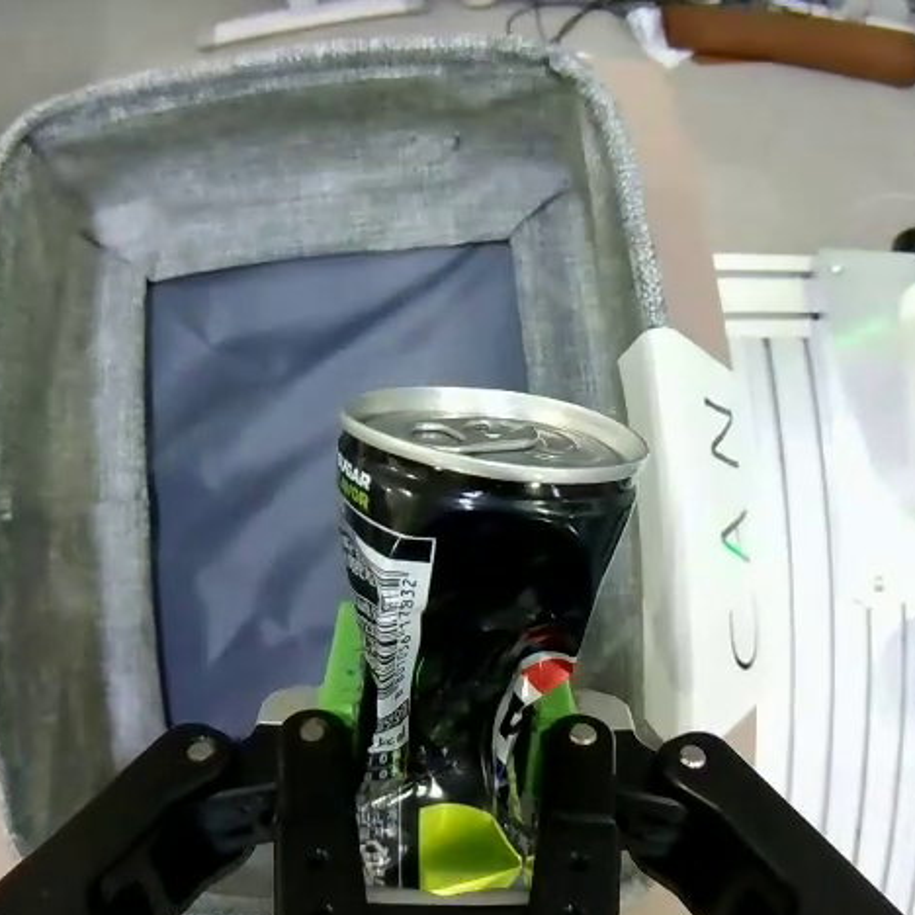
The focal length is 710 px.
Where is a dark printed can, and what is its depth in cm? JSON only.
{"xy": [489, 499], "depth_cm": 10.3}
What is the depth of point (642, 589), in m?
0.225
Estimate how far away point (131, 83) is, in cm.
21.7
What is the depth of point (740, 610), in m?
0.213
